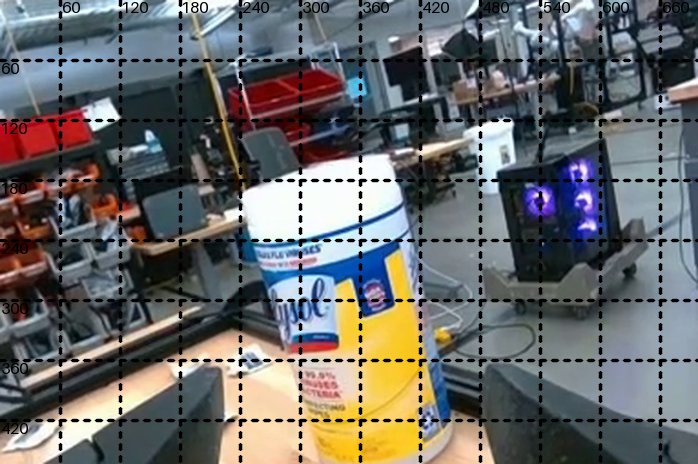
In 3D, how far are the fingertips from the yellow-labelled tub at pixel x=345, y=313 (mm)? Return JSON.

{"result_mm": 267}

